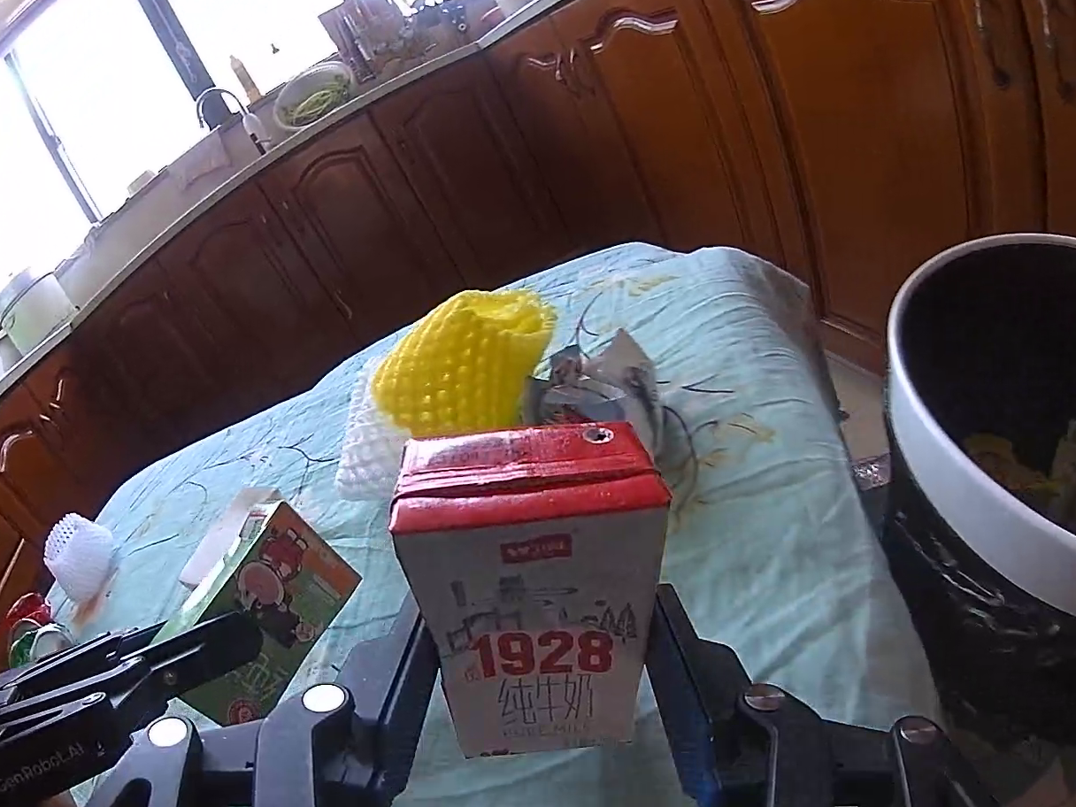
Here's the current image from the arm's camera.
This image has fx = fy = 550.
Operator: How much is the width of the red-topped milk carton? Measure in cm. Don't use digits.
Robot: Five centimetres
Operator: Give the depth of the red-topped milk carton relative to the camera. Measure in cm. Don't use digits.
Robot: Ten centimetres
